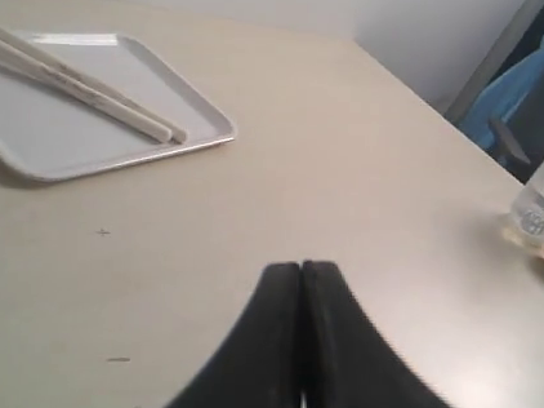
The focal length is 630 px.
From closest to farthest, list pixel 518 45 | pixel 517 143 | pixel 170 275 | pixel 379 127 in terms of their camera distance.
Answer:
pixel 170 275, pixel 379 127, pixel 517 143, pixel 518 45

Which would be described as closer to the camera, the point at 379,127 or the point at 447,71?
the point at 379,127

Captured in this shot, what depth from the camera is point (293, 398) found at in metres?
0.085

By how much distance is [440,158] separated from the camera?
884 millimetres

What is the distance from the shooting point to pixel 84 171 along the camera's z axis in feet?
1.609

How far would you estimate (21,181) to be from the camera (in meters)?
0.460

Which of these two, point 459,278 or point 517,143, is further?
point 517,143

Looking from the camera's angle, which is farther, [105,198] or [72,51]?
[72,51]

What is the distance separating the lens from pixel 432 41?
130.1cm

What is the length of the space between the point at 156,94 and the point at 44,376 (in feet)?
1.150

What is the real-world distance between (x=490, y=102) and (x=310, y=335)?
165.9 centimetres

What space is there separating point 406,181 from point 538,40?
4.424ft

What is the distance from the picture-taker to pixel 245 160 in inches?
24.68

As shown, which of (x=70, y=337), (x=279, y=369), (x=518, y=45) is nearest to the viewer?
(x=279, y=369)

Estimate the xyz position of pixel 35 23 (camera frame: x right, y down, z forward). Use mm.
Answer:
(-241, -183, 643)

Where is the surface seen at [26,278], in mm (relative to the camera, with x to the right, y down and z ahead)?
(-148, 44, 397)

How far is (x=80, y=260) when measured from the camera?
429 mm

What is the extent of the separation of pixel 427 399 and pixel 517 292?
658 mm

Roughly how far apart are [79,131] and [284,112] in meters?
0.285

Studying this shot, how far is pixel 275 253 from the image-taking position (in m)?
0.532

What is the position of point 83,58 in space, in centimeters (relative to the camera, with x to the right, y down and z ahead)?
(-18.8, -14.4, 62.9)

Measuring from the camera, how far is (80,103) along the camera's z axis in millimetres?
564

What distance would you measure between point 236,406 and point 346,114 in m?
0.793
